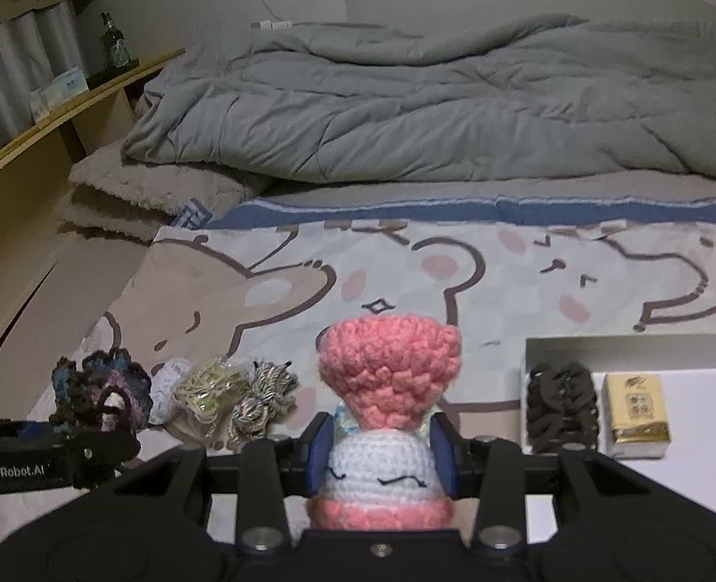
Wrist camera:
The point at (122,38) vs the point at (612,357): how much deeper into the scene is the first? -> 70 cm
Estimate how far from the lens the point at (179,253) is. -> 61 cm
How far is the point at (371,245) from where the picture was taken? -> 54 cm
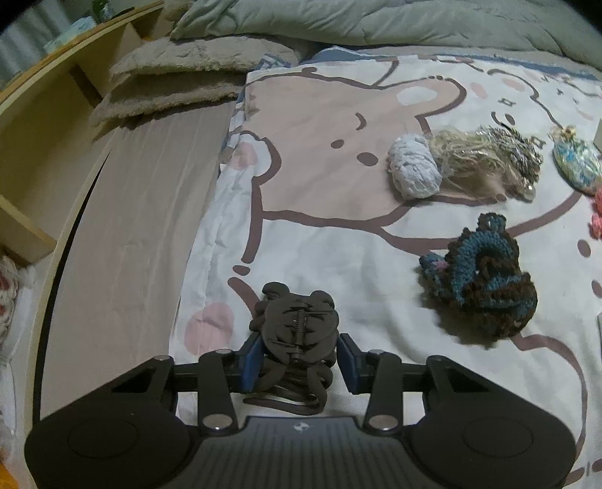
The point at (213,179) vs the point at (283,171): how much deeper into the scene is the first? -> 5 cm
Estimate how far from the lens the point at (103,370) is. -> 26 cm
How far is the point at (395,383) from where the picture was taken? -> 8 cm
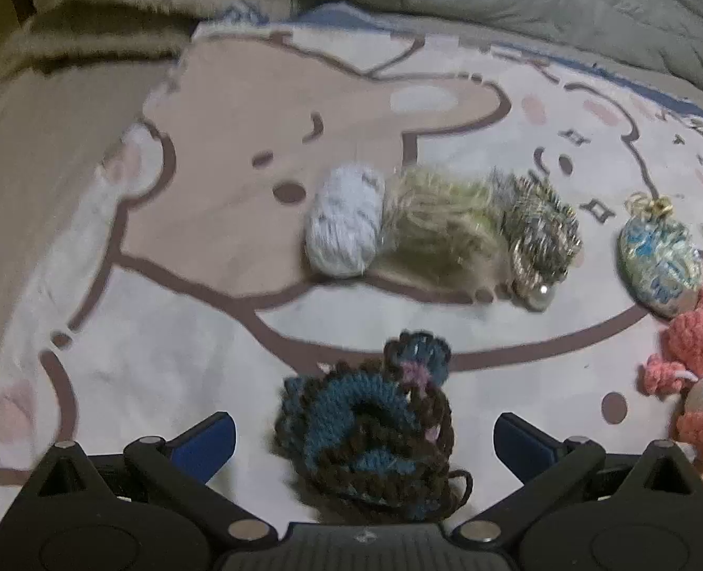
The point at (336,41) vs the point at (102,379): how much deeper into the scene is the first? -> 20 cm
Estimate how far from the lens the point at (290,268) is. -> 24 cm
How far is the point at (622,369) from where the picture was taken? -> 20 cm
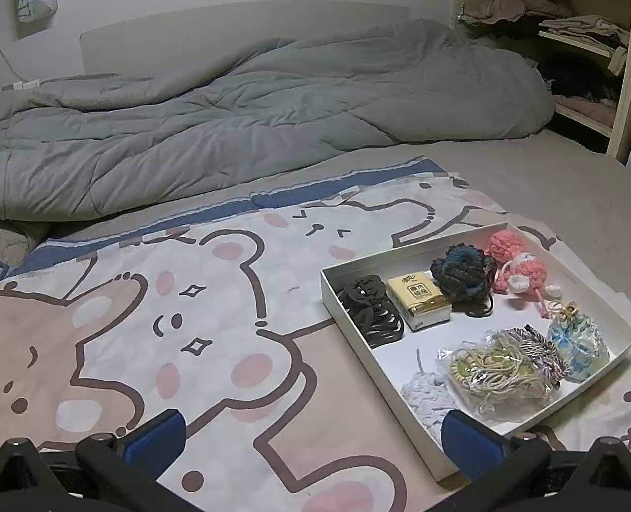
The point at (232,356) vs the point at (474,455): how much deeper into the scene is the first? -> 31 cm
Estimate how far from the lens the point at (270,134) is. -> 84 cm
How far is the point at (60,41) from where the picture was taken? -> 90 cm
